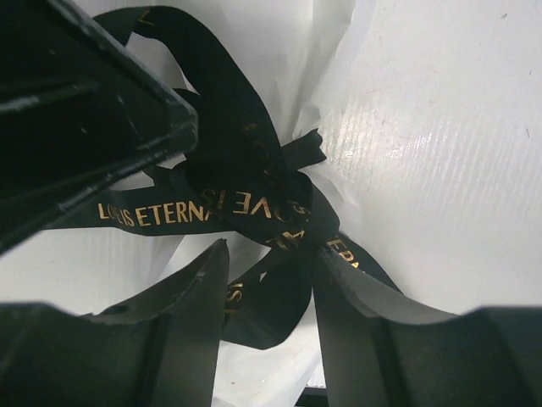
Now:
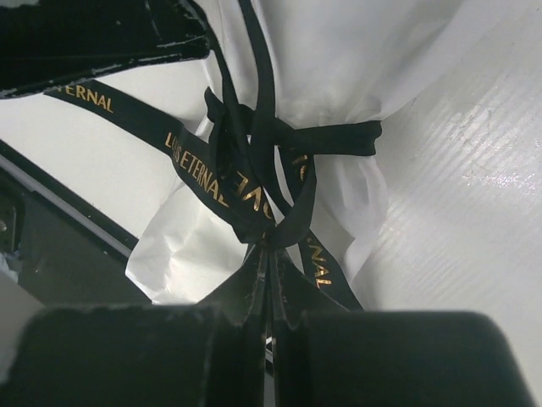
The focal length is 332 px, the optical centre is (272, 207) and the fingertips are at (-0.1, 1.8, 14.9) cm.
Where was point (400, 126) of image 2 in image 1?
[329, 129]
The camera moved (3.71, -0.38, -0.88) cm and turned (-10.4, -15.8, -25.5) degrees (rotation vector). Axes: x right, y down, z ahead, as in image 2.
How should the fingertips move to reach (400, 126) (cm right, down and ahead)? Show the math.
Same point in image 1: (329, 129)
Lens distortion: small
With the camera's turn undone = (329, 129) rotated by (10.4, 15.8, 25.5) degrees = (483, 112)
Disparity in x = 483 − 400 = 83 px
Pixels from centre = 483 − 272 = 211 px
Depth = (focal length × move right − pixels from centre × move ahead) / disparity = (332 × 3.71 − 211 × (-0.88)) / 83 = (1231.72 − (-185.68)) / 83 = 1417.4 / 83 = 17.1 cm
Right of the camera = (x − centre x) × depth / focal length = (400 − 272) × 17.1 / 332 = 6.6 cm
Down from the camera = (y − centre y) × depth / focal length = (126 − 207) × 17.1 / 332 = -4.2 cm
From the fingertips = (right, down, depth) − fingertips = (6.6, -4.2, 17.1) − (-0.1, 1.8, 14.9) = (6.7, -6.0, 2.2) cm
Between the fingers? no
